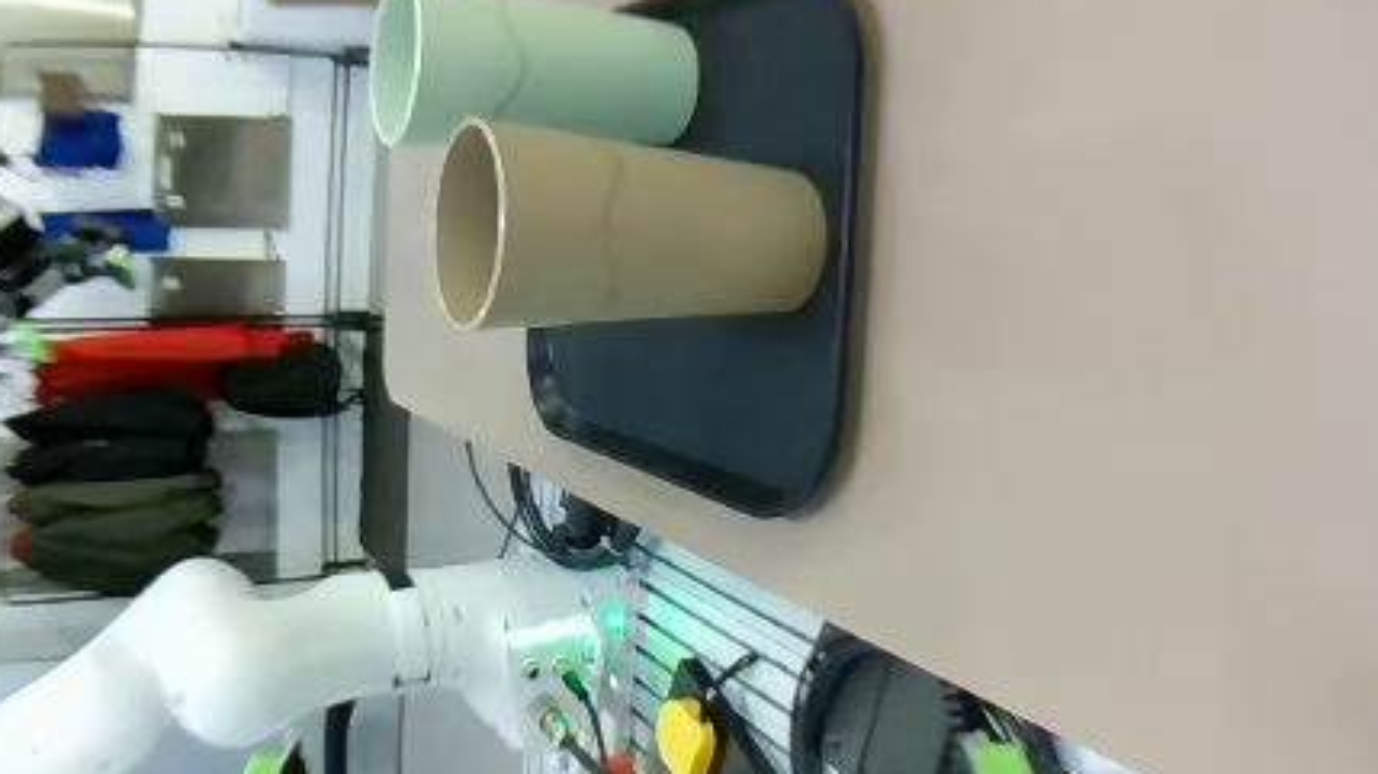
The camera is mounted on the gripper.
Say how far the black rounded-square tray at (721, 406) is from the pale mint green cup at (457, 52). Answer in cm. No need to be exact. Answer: 22 centimeters
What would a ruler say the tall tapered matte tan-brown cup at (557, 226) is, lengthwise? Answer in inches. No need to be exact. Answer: 7 inches
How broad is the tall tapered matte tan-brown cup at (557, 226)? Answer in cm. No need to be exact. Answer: 7 centimeters
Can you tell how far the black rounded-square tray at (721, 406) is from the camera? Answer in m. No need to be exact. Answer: 0.59 meters
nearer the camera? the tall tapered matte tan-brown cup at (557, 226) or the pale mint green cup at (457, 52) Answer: the tall tapered matte tan-brown cup
